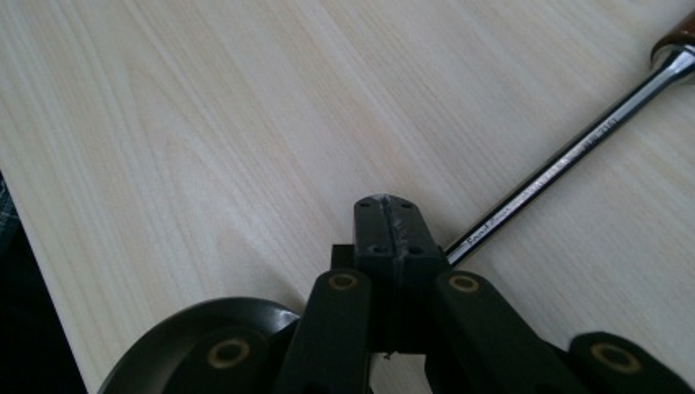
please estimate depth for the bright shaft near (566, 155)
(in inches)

I'd say 4.3 in.

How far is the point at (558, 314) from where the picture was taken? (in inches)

4.1 in, roughly.

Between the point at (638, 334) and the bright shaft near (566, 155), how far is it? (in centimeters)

Around 5.5 cm.

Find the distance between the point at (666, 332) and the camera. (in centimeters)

Depth: 10.0 cm.

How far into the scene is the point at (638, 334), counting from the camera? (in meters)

About 0.101 m from the camera.

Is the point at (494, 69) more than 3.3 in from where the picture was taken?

Yep

